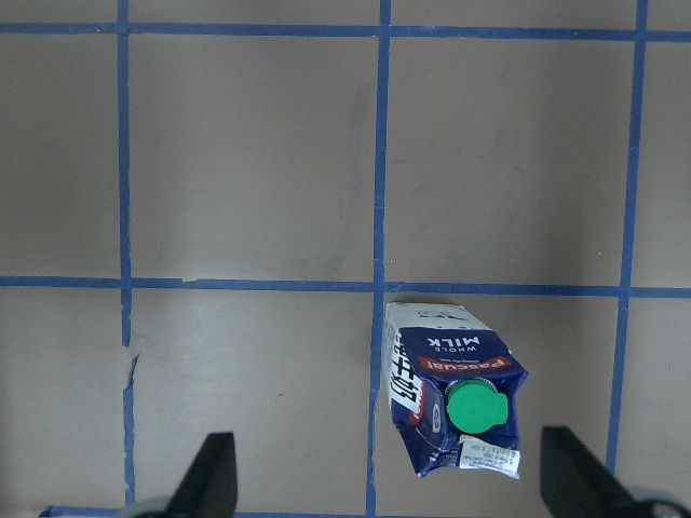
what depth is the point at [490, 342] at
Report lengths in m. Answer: ~0.353m.
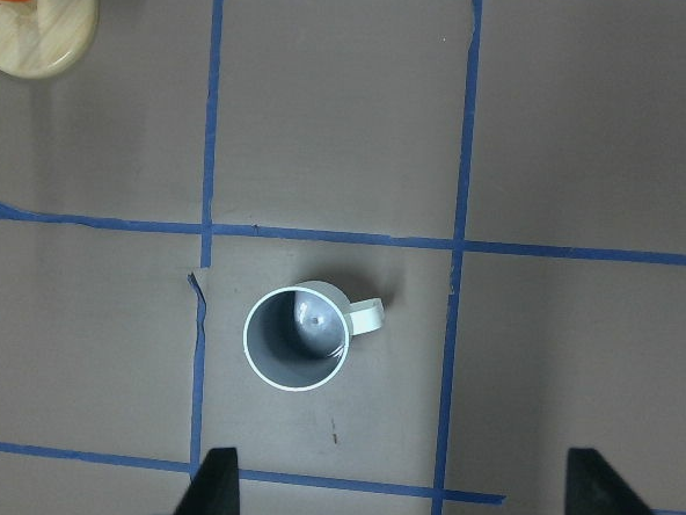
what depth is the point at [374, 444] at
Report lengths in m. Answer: ~0.513m.
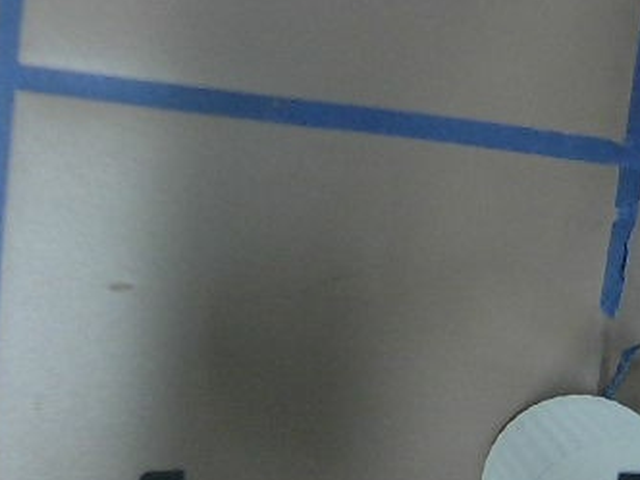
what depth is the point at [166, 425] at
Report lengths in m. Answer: ~0.355m.
